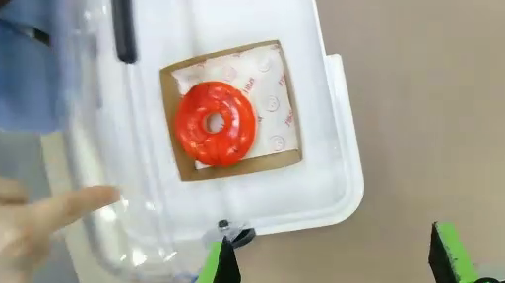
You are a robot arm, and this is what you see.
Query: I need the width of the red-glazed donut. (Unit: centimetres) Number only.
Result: 8.9
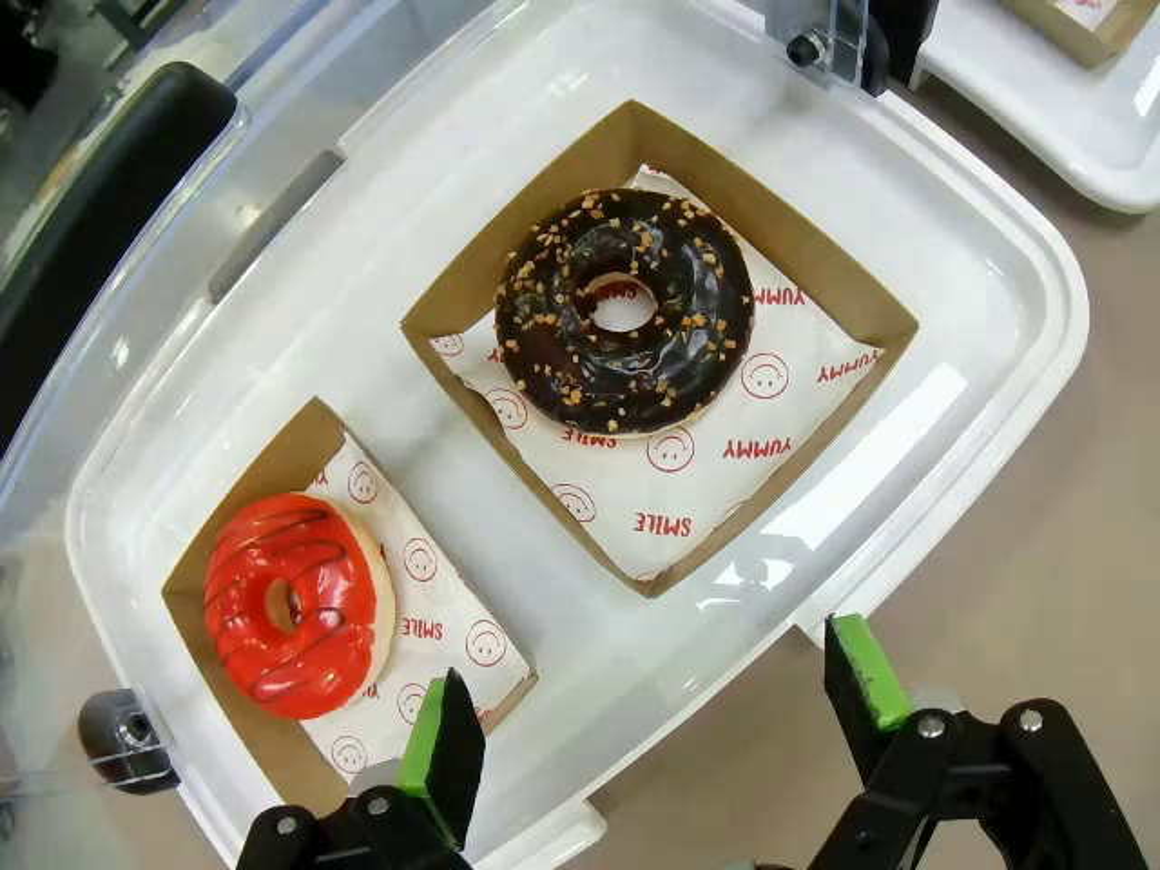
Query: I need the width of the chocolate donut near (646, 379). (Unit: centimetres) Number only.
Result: 9.2
